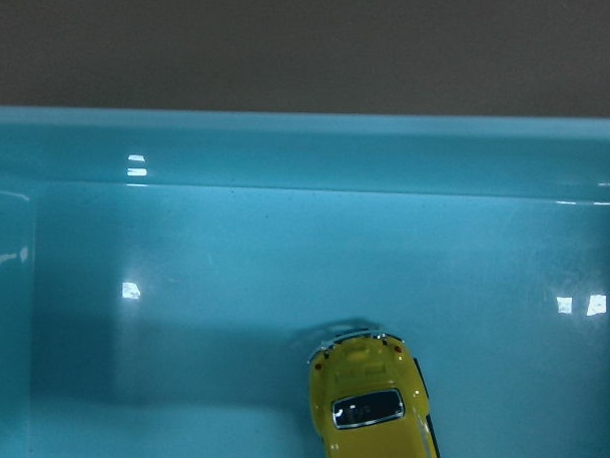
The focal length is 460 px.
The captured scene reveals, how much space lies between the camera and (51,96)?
0.24 metres

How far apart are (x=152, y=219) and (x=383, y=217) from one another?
0.370 feet

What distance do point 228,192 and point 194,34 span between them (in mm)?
85

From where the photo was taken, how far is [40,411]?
234 millimetres

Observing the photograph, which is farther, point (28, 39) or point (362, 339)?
point (28, 39)

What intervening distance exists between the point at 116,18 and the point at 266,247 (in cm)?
14.5

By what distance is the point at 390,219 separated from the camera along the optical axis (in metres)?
0.22

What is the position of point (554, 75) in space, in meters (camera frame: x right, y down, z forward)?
(0.121, -0.074, 0.222)

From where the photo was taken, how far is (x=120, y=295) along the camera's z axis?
230 millimetres

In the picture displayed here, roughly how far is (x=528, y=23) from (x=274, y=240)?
6.44 inches

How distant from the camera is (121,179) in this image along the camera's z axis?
0.22m

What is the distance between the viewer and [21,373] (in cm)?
23.0

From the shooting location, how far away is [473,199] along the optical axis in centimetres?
21.9

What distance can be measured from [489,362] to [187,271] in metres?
0.15

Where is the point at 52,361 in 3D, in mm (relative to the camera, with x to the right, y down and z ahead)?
(-127, 67, 233)

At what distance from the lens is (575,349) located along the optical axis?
21.5 centimetres

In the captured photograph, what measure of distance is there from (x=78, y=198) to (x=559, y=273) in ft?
0.77

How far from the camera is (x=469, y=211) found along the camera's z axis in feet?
0.72

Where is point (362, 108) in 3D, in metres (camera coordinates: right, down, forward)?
(0.028, -0.059, 0.226)

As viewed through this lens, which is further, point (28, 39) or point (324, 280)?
point (28, 39)
